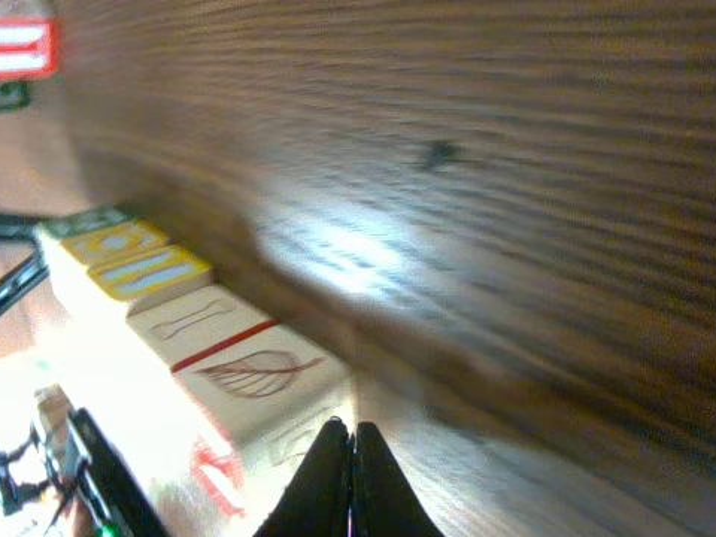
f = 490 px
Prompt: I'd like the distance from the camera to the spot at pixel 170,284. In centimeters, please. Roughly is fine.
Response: Approximately 14 centimetres.

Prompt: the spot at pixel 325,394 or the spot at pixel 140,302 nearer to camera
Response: The spot at pixel 325,394.

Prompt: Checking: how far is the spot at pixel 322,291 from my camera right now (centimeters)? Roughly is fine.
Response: Approximately 11 centimetres.

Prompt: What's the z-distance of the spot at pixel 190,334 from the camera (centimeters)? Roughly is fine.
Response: Approximately 12 centimetres.

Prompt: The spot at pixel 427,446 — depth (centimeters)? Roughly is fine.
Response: Approximately 10 centimetres.

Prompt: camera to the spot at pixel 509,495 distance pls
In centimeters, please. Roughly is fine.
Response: Approximately 8 centimetres.

